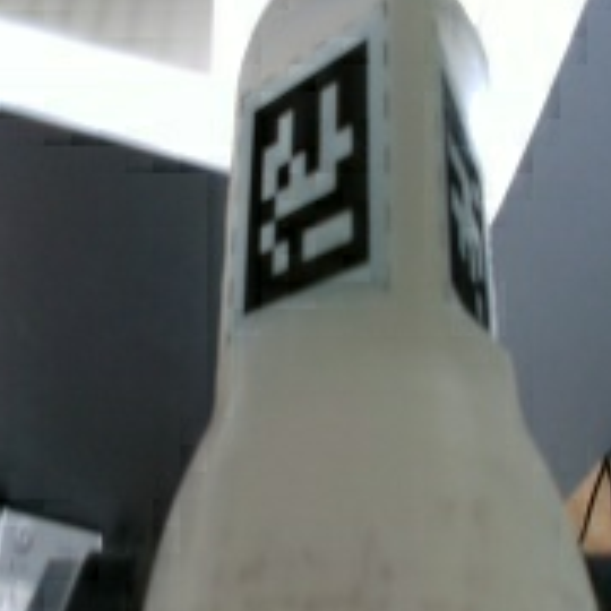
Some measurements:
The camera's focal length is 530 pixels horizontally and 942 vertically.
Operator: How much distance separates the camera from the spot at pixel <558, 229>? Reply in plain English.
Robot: From the lens, the spot at pixel <558, 229> is about 23.7 cm away.
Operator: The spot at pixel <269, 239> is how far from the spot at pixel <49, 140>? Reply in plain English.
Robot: A straight line from the spot at pixel <49, 140> to the spot at pixel <269, 239> would be 18.1 cm long.
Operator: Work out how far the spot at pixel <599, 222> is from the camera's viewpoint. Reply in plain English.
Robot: The distance between the lens and the spot at pixel <599, 222> is 23.4 cm.
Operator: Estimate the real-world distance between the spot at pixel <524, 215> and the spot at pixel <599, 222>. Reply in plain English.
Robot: Measured point to point, the spot at pixel <524, 215> and the spot at pixel <599, 222> are 3.3 cm apart.
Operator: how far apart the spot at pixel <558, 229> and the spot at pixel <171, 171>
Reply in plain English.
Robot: The spot at pixel <558, 229> and the spot at pixel <171, 171> sit about 17.1 cm from each other.
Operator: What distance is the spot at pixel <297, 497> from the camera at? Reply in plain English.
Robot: The spot at pixel <297, 497> is at a depth of 6.4 cm.
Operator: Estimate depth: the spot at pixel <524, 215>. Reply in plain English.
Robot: Measured from the camera, the spot at pixel <524, 215> is 23.4 cm away.
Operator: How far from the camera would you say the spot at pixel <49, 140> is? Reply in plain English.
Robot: The distance from the camera to the spot at pixel <49, 140> comes out to 23.0 cm.
